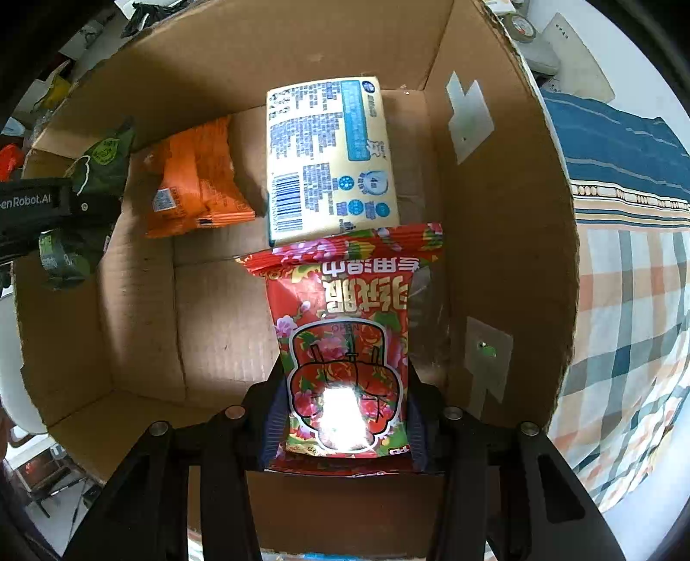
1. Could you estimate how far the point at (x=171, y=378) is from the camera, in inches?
6.5 in
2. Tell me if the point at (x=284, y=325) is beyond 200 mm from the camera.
no
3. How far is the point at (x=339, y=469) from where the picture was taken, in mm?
88 mm
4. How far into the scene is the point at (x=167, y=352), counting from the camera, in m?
0.163 m
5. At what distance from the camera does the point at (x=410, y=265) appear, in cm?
8.9 cm
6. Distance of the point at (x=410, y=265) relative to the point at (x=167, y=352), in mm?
183 mm
